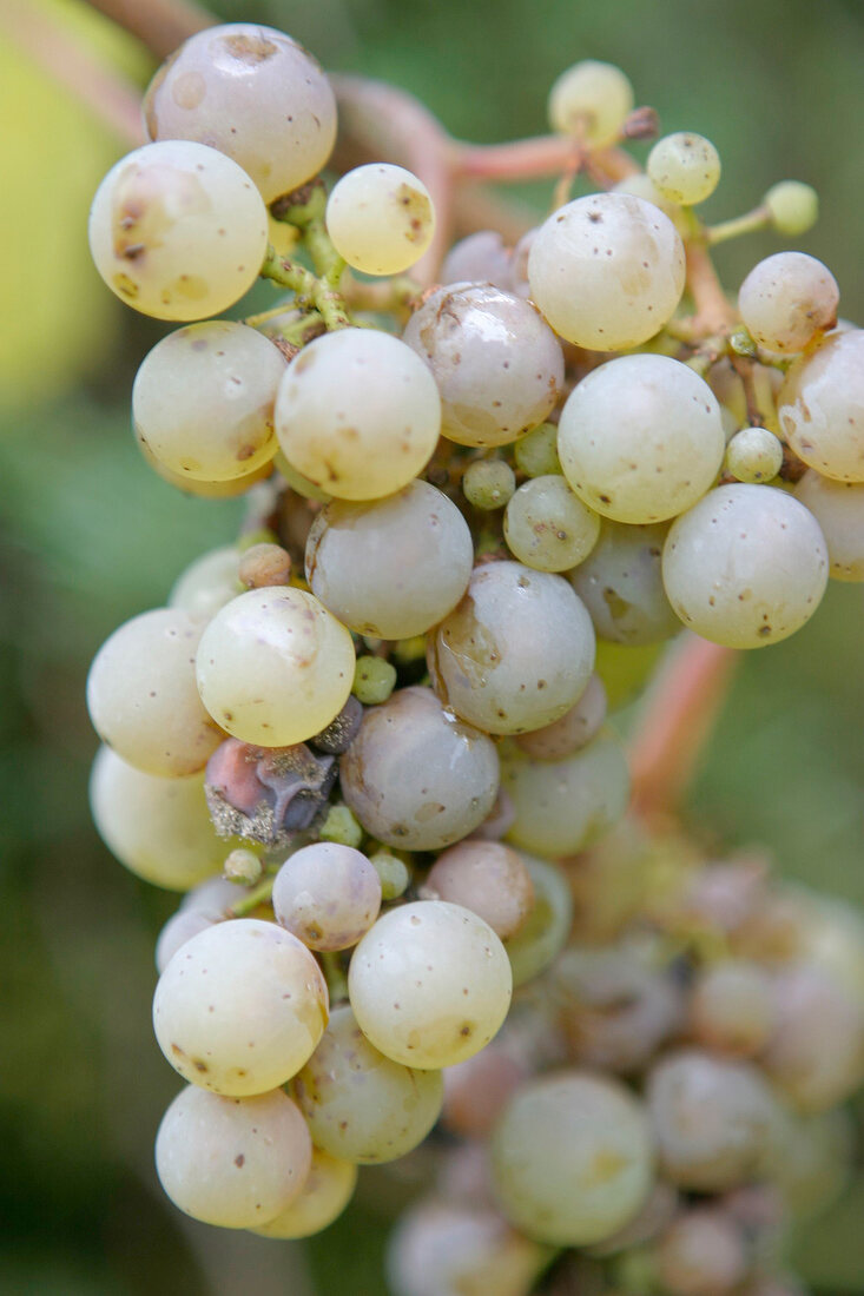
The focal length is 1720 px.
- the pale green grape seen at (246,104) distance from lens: 5in
